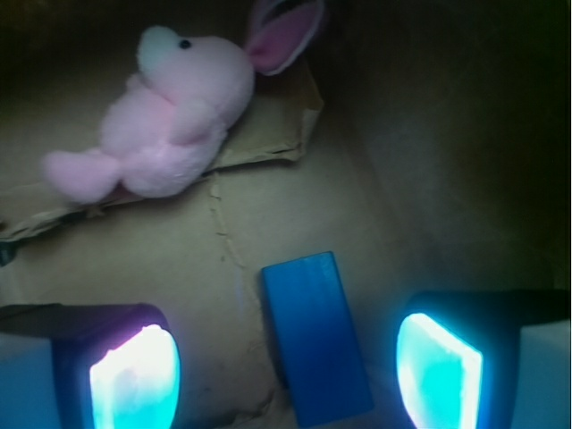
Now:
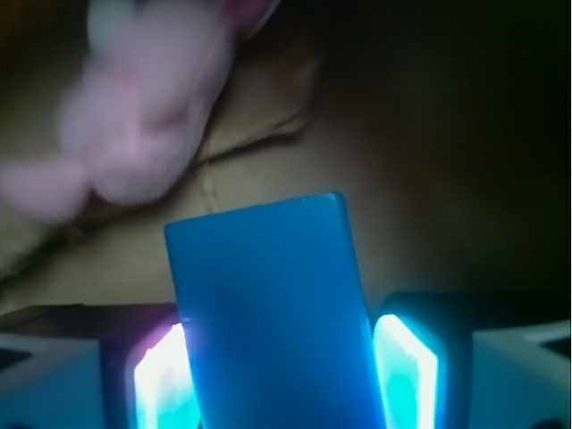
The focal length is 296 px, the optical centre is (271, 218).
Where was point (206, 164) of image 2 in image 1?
[217, 172]
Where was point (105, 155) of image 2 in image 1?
[137, 155]
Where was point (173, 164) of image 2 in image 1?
[190, 170]
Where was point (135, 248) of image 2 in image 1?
[142, 232]
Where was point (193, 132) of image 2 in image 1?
[211, 148]
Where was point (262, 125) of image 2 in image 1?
[268, 149]
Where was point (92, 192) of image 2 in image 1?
[119, 182]
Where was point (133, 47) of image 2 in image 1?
[175, 73]
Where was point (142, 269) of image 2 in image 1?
[145, 251]
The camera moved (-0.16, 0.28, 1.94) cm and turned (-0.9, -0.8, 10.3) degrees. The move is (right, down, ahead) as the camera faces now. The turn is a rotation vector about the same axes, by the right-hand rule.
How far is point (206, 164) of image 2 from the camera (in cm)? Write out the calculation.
In image 1: (217, 172)
Lens distortion: small
Without the rotation = (217, 172) rotated by (0.9, 0.8, -10.3) degrees = (213, 177)
Parallax in y = 177 - 164 = 13 px
Pixels from centre = 177 - 218 = -41 px
Depth = (focal length * move down - pixels from centre * move ahead) / parallax = (296 * 0.28 - (-41) * 1.94) / 13 = (82.88 - (-79.54)) / 13 = 162.42 / 13 = 12.5 cm
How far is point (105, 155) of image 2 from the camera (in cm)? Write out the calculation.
In image 1: (137, 155)
Lens distortion: small
Without the rotation = (137, 155) rotated by (0.9, 0.8, -10.3) degrees = (132, 175)
Parallax in x = 132 - 105 = 27 px
Pixels from centre = 132 - 271 = -139 px
Depth = (focal length * move right - pixels from centre * move ahead) / parallax = (296 * (-0.16) - (-139) * 1.94) / 27 = (-47.36 - (-269.66)) / 27 = 222.3 / 27 = 8.2 cm
